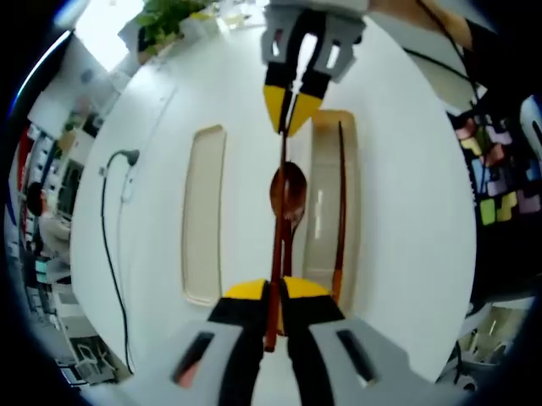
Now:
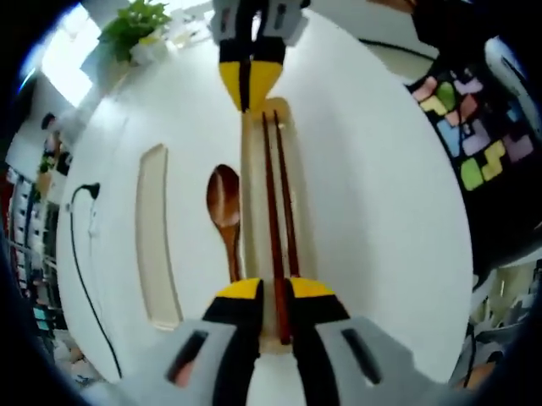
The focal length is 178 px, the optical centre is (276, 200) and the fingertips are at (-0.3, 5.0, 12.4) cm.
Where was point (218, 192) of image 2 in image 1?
[282, 187]
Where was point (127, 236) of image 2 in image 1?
[172, 209]
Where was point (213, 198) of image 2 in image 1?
[276, 191]
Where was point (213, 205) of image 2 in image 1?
[275, 197]
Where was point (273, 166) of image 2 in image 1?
[334, 173]
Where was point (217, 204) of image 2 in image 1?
[279, 197]
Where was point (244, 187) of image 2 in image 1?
[308, 187]
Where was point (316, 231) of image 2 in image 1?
[361, 236]
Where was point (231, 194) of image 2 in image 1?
[297, 191]
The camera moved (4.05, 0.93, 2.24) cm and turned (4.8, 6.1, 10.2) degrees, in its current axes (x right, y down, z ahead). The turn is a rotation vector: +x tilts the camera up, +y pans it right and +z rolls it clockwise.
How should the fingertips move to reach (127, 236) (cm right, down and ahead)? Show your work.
Same point in image 1: (172, 209)
Lens distortion: too large to triangulate
Depth ≈ 17.7 cm
Right of the camera ≈ -20.5 cm
Down from the camera ≈ 4.9 cm
Offset = (right, down, depth) - fingertips = (-20.5, 4.9, 17.7) - (-0.3, 5.0, 12.4) = (-20.2, -0.1, 5.3) cm
Is that point where the fingertips would close? no
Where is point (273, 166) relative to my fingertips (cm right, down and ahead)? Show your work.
Same point in image 1: (334, 173)
Lens distortion: too large to triangulate
Depth ≈ 16.5 cm
Right of the camera = (x - centre x) * depth / focal length = (273 - 276) * 16.5 / 178 = -0.3 cm
Down from the camera = (y - centre y) * depth / focal length = (166 - 200) * 16.5 / 178 = -3.2 cm
Offset = (right, down, depth) - fingertips = (-0.3, -3.2, 16.5) - (-0.3, 5.0, 12.4) = (0.0, -8.2, 4.1) cm
Is that point where the fingertips would close? no
